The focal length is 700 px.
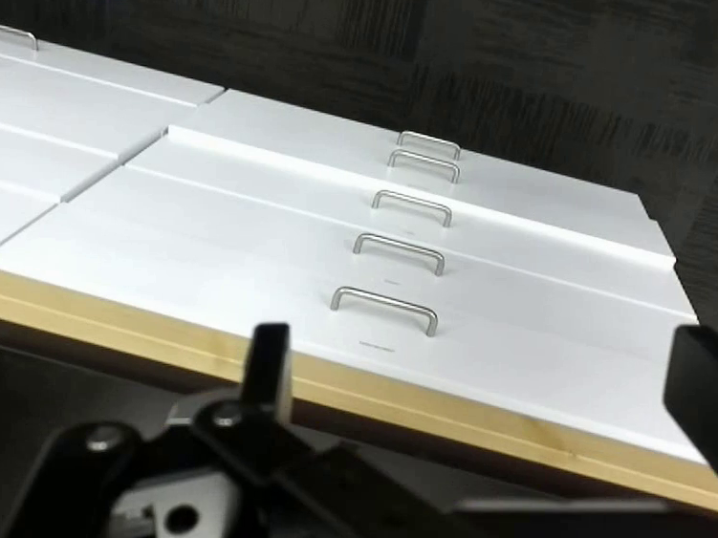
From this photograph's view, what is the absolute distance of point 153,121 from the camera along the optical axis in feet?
3.44

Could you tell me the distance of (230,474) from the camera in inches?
4.07

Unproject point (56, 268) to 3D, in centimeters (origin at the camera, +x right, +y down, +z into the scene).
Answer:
(-28.9, -0.1, 66.6)

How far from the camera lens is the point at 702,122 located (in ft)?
4.23

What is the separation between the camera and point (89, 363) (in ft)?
2.08

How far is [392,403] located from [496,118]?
84.9cm

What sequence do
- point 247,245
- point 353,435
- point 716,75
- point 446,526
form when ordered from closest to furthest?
1. point 446,526
2. point 353,435
3. point 247,245
4. point 716,75

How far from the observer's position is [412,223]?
0.95 meters

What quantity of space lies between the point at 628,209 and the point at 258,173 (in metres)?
0.63

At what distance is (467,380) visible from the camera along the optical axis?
66.7cm

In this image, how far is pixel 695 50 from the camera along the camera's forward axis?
4.050ft

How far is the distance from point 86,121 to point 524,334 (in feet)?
2.20

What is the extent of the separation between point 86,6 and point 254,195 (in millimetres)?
714

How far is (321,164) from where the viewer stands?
1033 mm

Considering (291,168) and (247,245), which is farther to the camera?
(291,168)

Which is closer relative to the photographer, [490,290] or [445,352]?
[445,352]

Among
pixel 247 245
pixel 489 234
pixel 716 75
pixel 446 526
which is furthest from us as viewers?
pixel 716 75

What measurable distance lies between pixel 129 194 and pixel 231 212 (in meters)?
0.12

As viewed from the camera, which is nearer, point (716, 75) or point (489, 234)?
point (489, 234)

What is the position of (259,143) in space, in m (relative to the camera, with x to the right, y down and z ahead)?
(-0.150, -0.189, 1.060)

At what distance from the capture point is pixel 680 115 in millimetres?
1288

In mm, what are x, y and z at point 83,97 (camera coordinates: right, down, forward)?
(-420, -261, 1070)

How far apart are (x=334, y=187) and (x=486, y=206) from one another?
23.1cm
